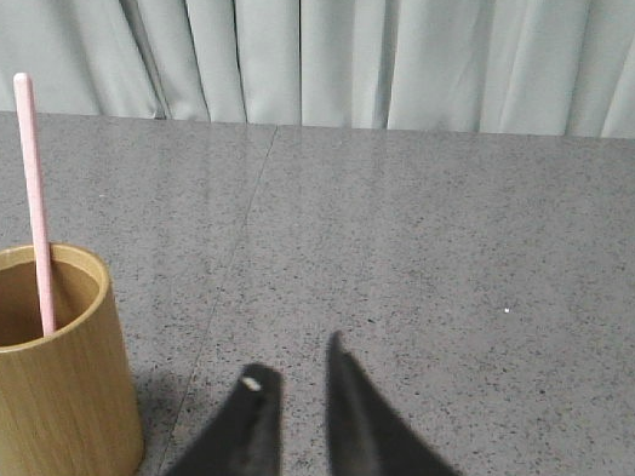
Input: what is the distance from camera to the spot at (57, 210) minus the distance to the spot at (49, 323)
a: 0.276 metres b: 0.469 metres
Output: a
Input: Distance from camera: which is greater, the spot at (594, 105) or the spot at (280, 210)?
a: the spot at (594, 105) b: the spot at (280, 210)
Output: a
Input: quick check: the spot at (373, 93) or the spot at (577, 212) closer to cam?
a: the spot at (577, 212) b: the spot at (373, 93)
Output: a
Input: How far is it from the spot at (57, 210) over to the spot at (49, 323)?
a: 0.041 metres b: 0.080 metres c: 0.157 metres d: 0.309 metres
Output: d
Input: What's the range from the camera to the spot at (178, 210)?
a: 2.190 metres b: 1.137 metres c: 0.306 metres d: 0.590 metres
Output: d
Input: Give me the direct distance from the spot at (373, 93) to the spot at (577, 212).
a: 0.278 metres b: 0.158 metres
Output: a
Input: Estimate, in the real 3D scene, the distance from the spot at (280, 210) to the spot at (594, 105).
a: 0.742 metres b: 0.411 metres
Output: b
